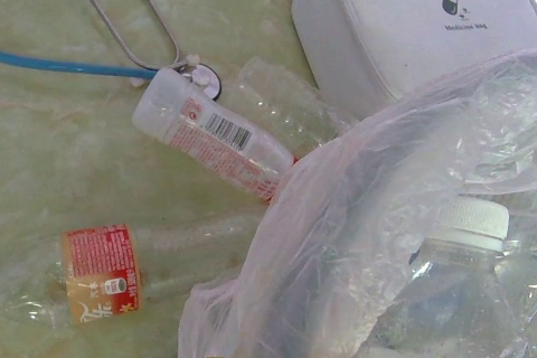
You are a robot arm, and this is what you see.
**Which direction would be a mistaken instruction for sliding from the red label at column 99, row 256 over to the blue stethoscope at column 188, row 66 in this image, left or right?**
Left

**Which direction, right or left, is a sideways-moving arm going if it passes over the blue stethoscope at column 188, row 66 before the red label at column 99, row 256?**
Left

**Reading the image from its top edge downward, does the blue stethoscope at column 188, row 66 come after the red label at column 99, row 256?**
No

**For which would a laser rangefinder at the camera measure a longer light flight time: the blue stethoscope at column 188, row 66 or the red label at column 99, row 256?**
The blue stethoscope

